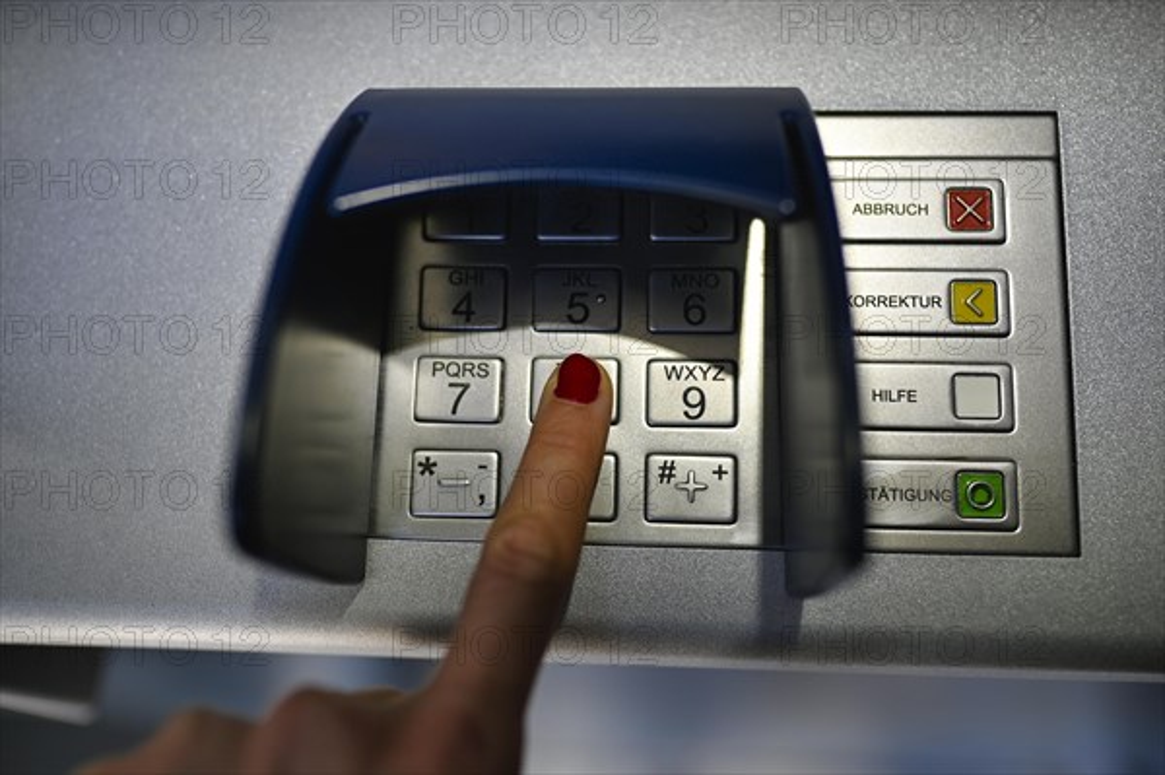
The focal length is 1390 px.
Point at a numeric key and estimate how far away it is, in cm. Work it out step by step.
Location: (692, 393)
Endpoints: (647, 393), (734, 393)
Apparent size = 734 − 647 = 87 px
True size ≈ 1.7 cm
Depth = focal length × true size ÷ apparent size = 1390 × 1.7 ÷ 87 = 27.2 cm
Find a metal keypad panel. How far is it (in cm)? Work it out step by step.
Location: (707, 348)
Endpoints: (387, 371), (1063, 325)
Apparent size = √((1063 − 387)² + (371 − 325)²) = 678 px
True size ≈ 13.1 cm
Depth = focal length × true size ÷ apparent size = 1390 × 13.1 ÷ 678 = 26.9 cm
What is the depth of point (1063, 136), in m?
0.28
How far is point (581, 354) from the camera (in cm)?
26.6
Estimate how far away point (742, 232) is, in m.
0.27
